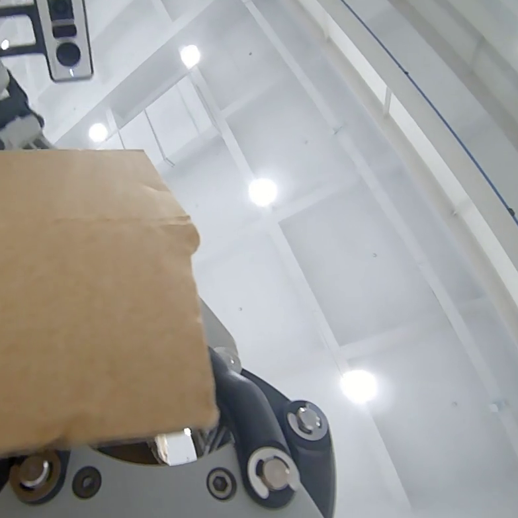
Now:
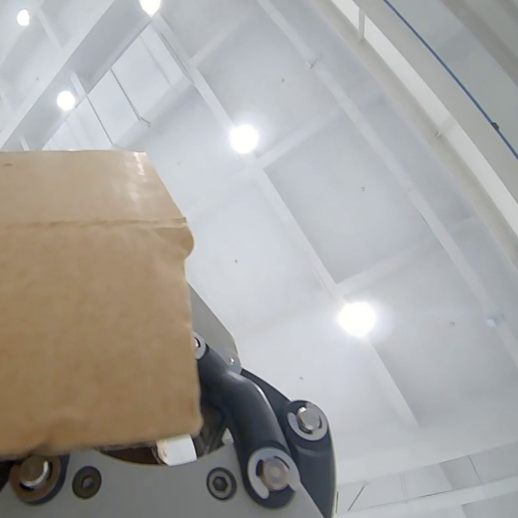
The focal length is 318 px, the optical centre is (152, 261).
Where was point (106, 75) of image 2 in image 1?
[139, 114]
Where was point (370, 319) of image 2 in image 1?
[372, 388]
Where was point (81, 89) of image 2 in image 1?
[113, 124]
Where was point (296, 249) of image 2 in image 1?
[303, 305]
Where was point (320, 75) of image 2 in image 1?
[343, 142]
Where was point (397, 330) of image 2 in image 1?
[398, 403]
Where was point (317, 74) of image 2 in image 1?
[340, 141]
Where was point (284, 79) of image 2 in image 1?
[308, 141]
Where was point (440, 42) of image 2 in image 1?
[462, 126]
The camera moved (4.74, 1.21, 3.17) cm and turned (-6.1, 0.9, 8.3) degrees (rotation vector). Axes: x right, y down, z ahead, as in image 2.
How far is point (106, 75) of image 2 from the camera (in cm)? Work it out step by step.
In image 1: (139, 114)
Lens distortion: small
Without the rotation = (139, 114) rotated by (6.1, -0.9, -8.3) degrees = (108, 75)
Disparity in x = 108 - 106 = 2 px, too small to triangulate
Estimated depth ≈ 535.0 cm
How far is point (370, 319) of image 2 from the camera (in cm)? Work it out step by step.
In image 1: (372, 388)
Lens distortion: too large to triangulate
Estimated depth ≈ 408.9 cm
